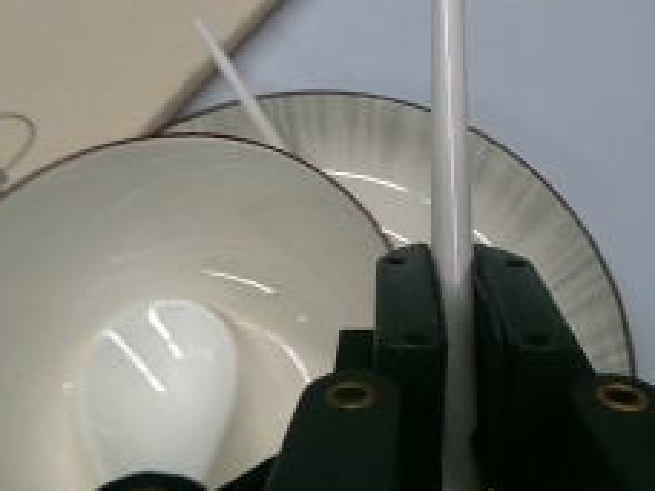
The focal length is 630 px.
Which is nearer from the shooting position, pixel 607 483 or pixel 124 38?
pixel 607 483

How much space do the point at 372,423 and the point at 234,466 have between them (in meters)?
0.133

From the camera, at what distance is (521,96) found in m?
0.247

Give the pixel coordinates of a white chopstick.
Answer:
(449, 90)

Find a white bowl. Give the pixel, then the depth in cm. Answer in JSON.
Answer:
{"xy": [4, 277], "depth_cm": 16.1}

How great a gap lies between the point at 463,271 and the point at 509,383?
26mm

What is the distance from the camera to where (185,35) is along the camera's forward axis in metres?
0.270

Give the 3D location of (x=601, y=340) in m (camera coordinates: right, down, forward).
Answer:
(0.079, 0.027, 0.170)

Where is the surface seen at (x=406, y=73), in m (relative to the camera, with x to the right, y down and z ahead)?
(0.033, -0.070, 0.256)

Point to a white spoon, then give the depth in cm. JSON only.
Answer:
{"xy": [159, 377], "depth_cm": 19.7}

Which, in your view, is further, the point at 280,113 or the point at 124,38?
the point at 124,38

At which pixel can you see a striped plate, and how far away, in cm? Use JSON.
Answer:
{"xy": [564, 234], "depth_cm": 18.5}

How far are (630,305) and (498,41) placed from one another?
0.125m

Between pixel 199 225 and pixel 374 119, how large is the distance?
0.074m

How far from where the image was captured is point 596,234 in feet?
0.712

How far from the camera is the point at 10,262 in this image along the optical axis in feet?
0.525

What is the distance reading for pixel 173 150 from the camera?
0.516 ft

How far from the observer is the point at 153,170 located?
0.529ft

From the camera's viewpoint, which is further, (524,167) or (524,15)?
(524,15)

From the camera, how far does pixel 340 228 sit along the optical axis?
0.152 m

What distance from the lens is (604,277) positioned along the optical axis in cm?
17.4
